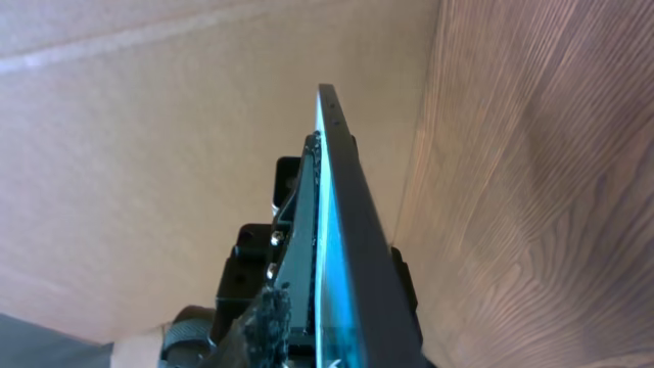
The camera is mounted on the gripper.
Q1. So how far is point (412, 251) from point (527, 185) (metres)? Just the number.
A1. 0.453

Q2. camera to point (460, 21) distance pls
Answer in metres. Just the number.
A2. 0.375

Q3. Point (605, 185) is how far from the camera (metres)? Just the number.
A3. 0.280

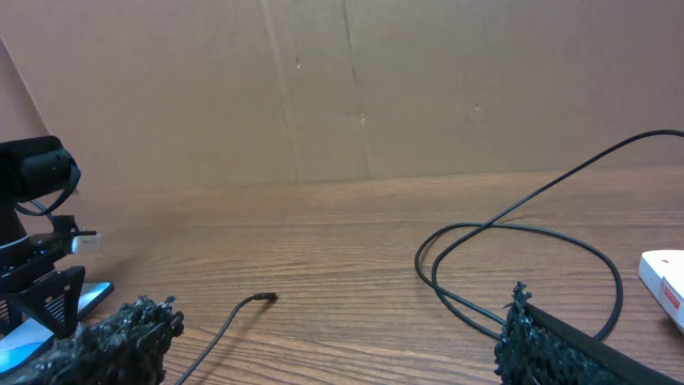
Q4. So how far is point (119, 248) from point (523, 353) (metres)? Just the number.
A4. 0.664

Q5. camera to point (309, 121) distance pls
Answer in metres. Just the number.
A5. 0.647

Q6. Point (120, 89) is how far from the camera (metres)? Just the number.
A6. 0.748

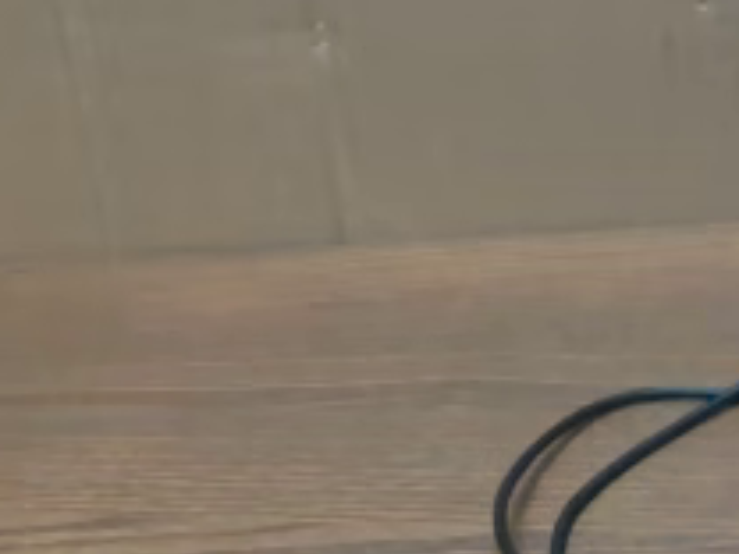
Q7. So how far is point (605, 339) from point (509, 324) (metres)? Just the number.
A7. 0.045

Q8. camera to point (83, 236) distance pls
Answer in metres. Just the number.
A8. 0.694

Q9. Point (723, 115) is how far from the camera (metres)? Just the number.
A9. 0.591

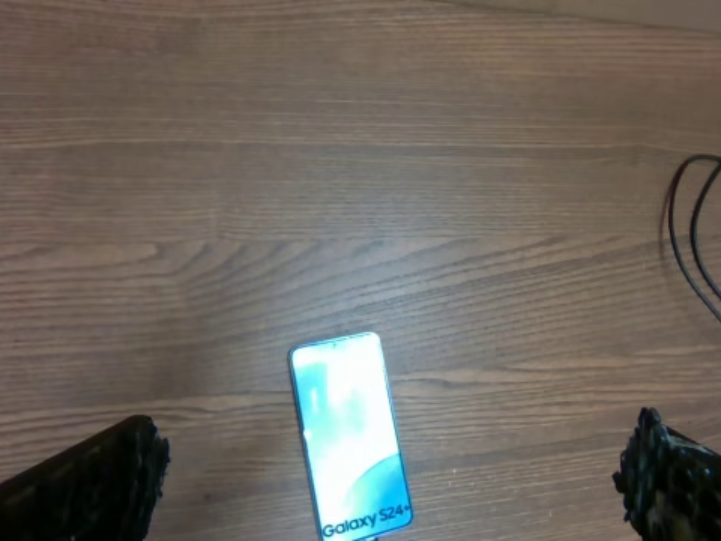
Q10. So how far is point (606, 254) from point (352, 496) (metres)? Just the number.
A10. 0.334

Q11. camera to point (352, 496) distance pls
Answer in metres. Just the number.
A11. 0.385

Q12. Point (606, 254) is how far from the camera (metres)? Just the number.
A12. 0.477

